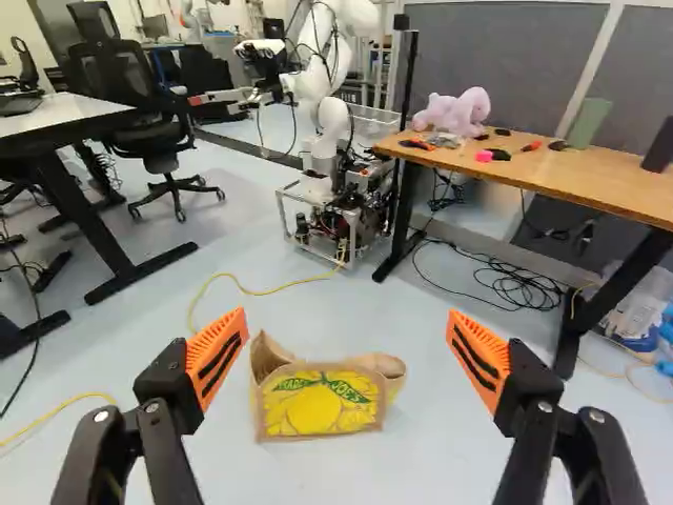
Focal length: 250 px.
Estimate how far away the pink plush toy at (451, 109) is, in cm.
96.7
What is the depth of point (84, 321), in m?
1.170
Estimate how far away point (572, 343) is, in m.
1.016
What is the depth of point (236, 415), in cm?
88.1
